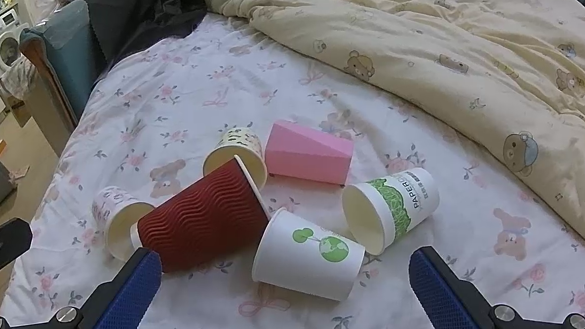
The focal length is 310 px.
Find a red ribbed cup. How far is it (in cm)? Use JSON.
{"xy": [218, 215], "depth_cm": 25.8}
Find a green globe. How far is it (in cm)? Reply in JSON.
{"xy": [334, 250], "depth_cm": 23.3}
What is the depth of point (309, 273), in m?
0.228
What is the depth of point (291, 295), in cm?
26.2
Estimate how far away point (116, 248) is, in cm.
26.7
